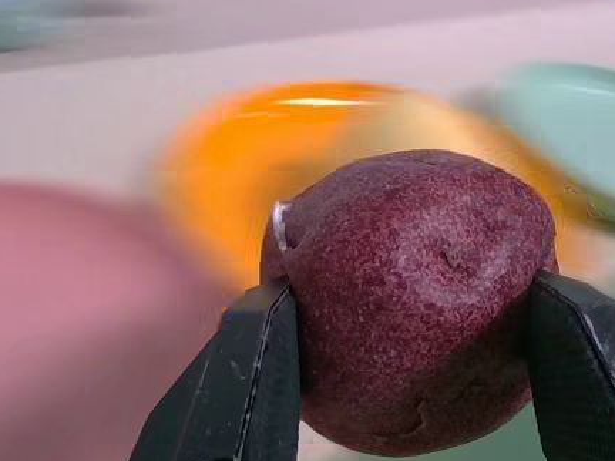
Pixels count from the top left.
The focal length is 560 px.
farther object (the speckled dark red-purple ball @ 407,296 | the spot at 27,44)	spot at 27,44
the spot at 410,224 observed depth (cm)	9.0
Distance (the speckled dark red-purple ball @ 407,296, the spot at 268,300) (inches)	0.8
